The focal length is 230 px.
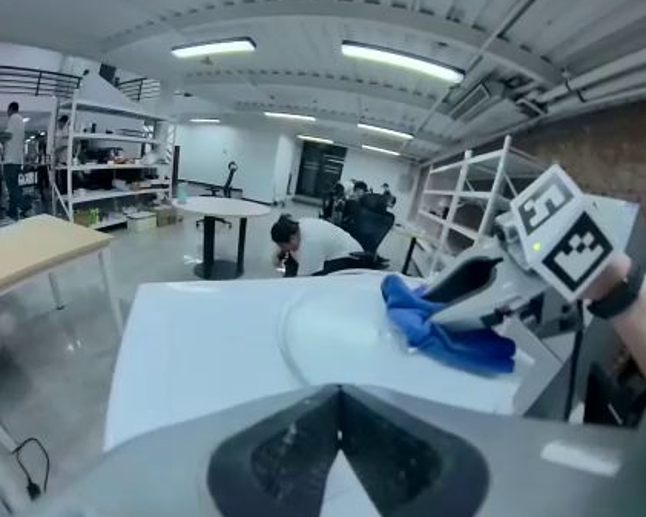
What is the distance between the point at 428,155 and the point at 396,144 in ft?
2.533

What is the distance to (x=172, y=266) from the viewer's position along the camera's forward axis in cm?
233.2

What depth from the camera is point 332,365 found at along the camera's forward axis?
0.191 meters

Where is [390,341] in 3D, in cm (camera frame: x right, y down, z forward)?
(7.3, 9.0, 23.4)

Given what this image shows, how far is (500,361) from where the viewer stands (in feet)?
0.611

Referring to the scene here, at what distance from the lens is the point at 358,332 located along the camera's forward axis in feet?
0.795

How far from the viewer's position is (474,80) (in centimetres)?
209.2

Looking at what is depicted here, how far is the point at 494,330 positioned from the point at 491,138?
13.663 ft

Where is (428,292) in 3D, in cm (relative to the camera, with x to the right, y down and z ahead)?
(12.2, 3.8, 24.9)

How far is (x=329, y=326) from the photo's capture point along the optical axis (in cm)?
24.5

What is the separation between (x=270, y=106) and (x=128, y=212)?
367.1 centimetres

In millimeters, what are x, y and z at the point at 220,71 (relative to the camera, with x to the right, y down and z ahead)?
(-1836, -3359, 3302)

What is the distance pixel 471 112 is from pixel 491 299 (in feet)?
11.487

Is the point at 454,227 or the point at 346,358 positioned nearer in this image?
the point at 346,358

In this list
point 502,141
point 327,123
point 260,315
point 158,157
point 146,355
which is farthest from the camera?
point 327,123

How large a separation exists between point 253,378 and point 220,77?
16.571 ft

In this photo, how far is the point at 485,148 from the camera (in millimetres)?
3236

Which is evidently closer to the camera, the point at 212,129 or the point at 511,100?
the point at 511,100

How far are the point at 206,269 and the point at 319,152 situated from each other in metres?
3.943

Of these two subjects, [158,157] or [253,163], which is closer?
[158,157]

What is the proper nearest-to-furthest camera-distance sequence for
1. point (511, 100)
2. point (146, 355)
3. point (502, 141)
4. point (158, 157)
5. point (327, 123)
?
point (146, 355)
point (511, 100)
point (502, 141)
point (158, 157)
point (327, 123)

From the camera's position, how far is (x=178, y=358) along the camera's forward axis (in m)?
0.164

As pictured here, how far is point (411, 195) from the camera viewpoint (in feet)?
16.385
